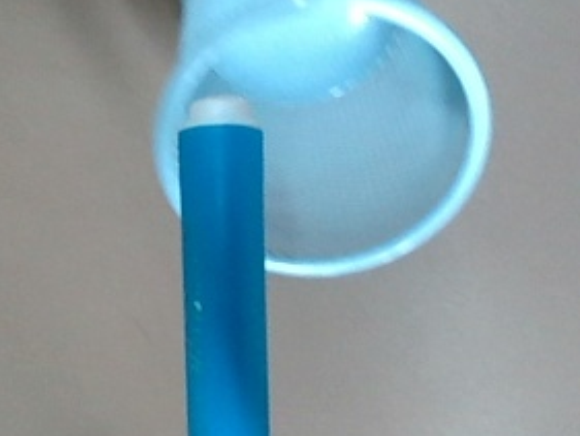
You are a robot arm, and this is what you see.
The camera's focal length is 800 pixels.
How far from the point at (399, 304) is the pale blue cup at (323, 129)?
[1] 94 millimeters [2] 136 millimeters
Answer: 2
Does the pale blue cup at (323, 129) sit beyond the 400 millimeters mark from the camera?
[1] No [2] Yes
Answer: 1
distance camera the point at (31, 302)
[1] 363 millimeters [2] 704 millimeters
Answer: 1
Is the sky-blue marker at (226, 395) nearer than 61 millimeters to the camera or not?
[1] No [2] Yes
Answer: 1
closer to camera: the point at (529, 89) or the point at (399, 304)?
[1] the point at (529, 89) [2] the point at (399, 304)
Answer: 1
